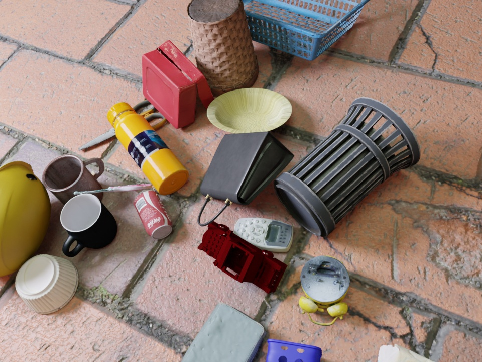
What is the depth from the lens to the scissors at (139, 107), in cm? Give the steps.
Edges: (81, 150), (148, 100)
Physical span across the line of sight: about 19.9 cm
Apparent span = sqrt((148 - 81)^2 + (150 - 100)^2) = 84 px
Focal length: about 460 px
Depth = focal length * physical span / apparent span = 460 * 19.9 / 84 = 109.0 cm
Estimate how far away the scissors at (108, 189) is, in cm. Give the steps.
Edges: (73, 192), (153, 186)
Physical span across the line of sight: about 16.1 cm
Apparent span = sqrt((153 - 73)^2 + (192 - 186)^2) = 80 px
Depth = focal length * physical span / apparent span = 460 * 16.1 / 80 = 92.6 cm
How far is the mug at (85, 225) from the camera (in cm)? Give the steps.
Edges: (75, 195), (75, 255)
Physical span across the line of sight: about 12.0 cm
Apparent span = 255 - 195 = 60 px
Depth = focal length * physical span / apparent span = 460 * 12.0 / 60 = 92.0 cm
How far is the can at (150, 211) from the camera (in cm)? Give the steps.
Edges: (141, 192), (164, 238)
Physical span across the line of sight: about 10.4 cm
Apparent span = sqrt((164 - 141)^2 + (238 - 192)^2) = 51 px
Depth = focal length * physical span / apparent span = 460 * 10.4 / 51 = 93.8 cm
